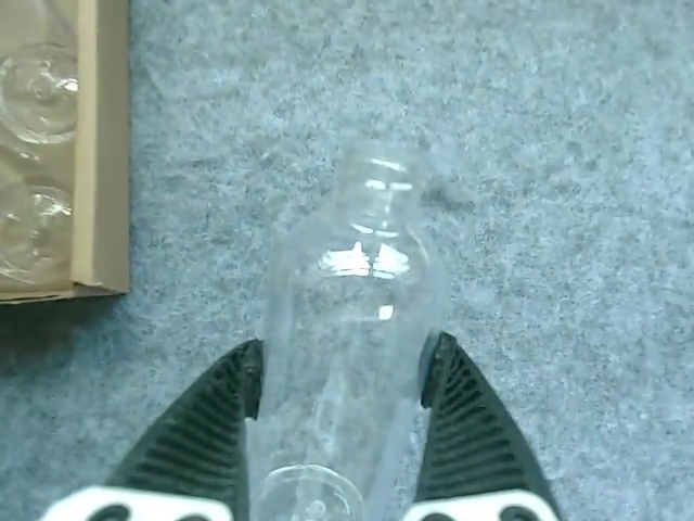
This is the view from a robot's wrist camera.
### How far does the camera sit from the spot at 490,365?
That's 18.9 centimeters.

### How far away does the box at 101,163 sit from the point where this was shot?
Its depth is about 14.1 centimeters.

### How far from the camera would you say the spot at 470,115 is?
Estimated at 19.9 centimeters.

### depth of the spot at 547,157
The camera is 20.2 centimeters from the spot at 547,157.

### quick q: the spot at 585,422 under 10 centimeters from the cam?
no

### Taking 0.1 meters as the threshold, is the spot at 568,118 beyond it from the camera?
yes

